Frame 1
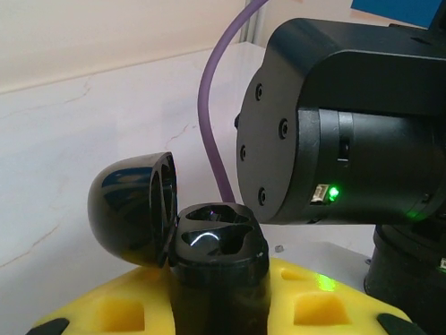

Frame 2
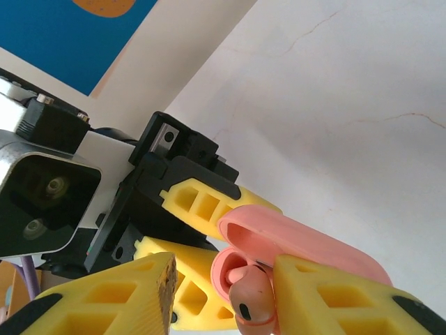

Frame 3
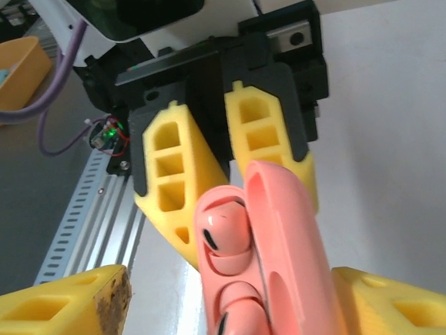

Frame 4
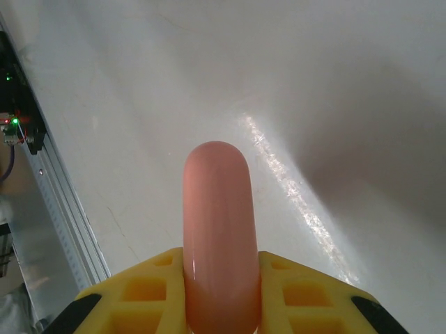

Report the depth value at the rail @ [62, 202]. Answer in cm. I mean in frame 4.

38.0 cm

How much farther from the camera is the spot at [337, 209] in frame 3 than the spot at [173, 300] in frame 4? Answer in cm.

27.0 cm

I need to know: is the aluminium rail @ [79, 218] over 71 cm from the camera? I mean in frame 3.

no

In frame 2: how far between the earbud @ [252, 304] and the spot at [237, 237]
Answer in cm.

2.5 cm

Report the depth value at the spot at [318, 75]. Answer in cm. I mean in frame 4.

11.4 cm

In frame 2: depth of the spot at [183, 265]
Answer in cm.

12.0 cm

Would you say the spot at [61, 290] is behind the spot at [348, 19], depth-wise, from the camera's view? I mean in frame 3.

no

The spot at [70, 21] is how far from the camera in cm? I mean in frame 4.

26.0 cm

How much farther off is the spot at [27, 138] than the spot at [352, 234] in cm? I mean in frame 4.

28.7 cm

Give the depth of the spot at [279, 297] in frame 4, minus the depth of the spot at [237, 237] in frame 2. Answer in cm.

-4.0 cm

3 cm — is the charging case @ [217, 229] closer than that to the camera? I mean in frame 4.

no

